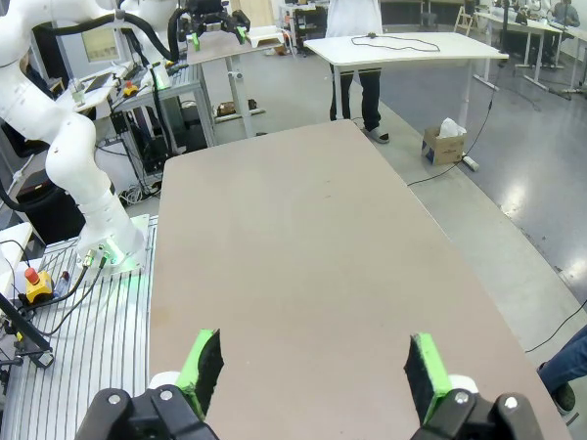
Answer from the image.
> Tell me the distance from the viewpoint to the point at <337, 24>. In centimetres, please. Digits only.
210.8
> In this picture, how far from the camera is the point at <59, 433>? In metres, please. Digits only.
0.539
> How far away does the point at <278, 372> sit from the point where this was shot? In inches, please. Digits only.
19.7
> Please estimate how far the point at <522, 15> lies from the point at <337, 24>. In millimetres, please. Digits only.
3257
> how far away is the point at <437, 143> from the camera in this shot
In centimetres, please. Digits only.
224.9
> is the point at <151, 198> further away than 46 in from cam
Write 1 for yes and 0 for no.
1
